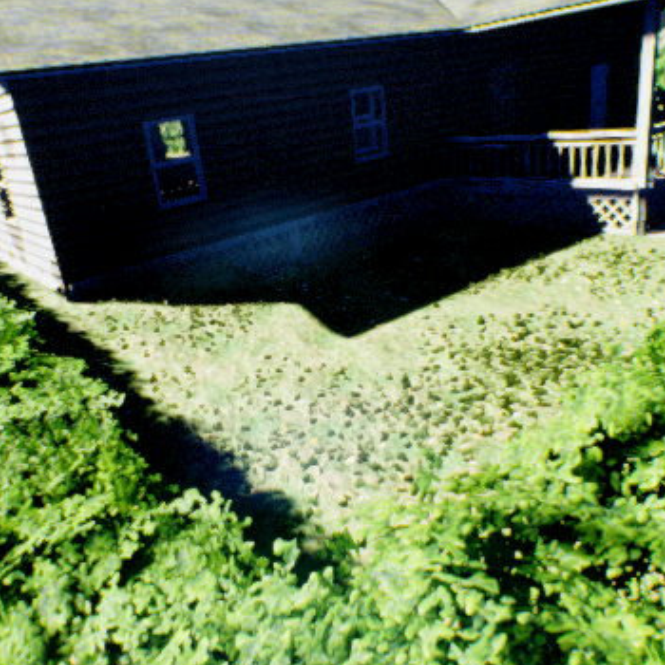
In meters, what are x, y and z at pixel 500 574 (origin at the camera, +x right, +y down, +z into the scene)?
(0.65, 0.96, 2.48)

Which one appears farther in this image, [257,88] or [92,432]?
[257,88]

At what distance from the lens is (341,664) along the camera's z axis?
78.6 inches

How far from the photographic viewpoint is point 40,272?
11.4 meters

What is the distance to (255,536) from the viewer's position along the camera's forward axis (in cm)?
545

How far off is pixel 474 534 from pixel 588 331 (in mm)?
6808

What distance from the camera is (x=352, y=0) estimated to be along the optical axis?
15.3 meters

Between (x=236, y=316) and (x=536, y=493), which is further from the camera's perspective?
(x=236, y=316)

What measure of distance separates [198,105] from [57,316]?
15.4 ft

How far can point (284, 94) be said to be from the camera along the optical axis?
1241 centimetres

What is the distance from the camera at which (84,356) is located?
8.97 meters

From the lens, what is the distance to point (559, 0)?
12.2m

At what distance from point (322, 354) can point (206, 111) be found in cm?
565

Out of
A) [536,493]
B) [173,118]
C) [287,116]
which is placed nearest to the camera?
[536,493]

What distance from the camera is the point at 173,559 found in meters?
3.23

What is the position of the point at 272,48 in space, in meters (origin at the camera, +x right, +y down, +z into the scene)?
(-1.09, -5.01, 10.59)

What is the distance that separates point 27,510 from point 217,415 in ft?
13.0

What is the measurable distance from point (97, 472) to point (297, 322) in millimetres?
6013

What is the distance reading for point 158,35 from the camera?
1042 centimetres

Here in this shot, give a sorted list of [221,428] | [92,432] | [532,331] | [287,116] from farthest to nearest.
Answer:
[287,116]
[532,331]
[221,428]
[92,432]

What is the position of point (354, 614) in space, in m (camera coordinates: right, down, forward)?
(0.06, 0.94, 2.06)

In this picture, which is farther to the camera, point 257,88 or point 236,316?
point 257,88

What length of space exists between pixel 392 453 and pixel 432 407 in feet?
3.42
